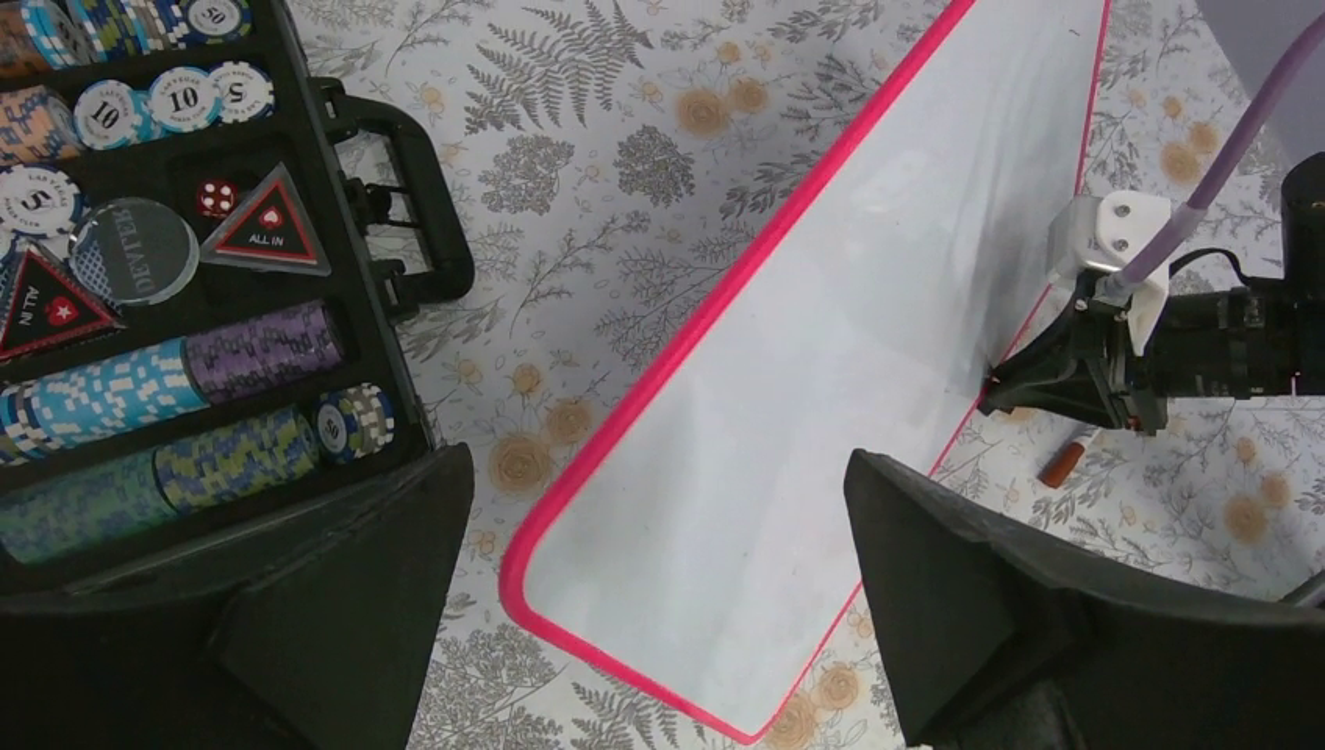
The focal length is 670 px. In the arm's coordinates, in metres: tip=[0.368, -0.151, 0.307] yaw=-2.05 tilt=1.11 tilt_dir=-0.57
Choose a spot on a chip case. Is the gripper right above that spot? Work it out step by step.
Chip case: pixel (172, 313)
Going straight down, the gripper lands at: (624, 484)
Error right in the picture ≈ -0.222 m
Error up in the picture ≈ 0.099 m
Picture right, in the arm's axes = (cos(yaw), sin(yaw)) = (cos(-2.05), sin(-2.05)) = (-0.461, -0.887)
Picture up, in the arm's axes = (-sin(yaw), cos(yaw)) = (0.887, -0.461)
Move = error right × picture right + error up × picture up = -0.222 × (-0.461, -0.887) + 0.099 × (0.887, -0.461) = (0.190, 0.151) m
Goal = tip + move = (0.368, -0.151) + (0.190, 0.151) = (0.558, 0.000) m
Length of the move = √(0.190² + 0.151²) = 0.243 m
Lined up (within 0.02 m)? 0.243 ≥ 0.02, so no
